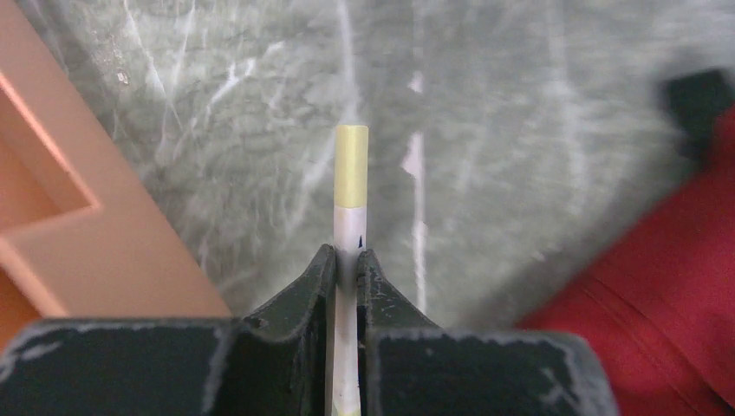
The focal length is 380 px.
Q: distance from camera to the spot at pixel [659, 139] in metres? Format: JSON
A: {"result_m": 0.210}
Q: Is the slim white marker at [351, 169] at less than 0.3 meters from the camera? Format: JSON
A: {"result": true}
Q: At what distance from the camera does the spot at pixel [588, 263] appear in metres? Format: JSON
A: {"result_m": 0.216}
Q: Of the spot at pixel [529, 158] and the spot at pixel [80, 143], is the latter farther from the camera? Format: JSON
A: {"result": false}
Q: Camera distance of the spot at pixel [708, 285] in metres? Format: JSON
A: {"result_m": 0.154}
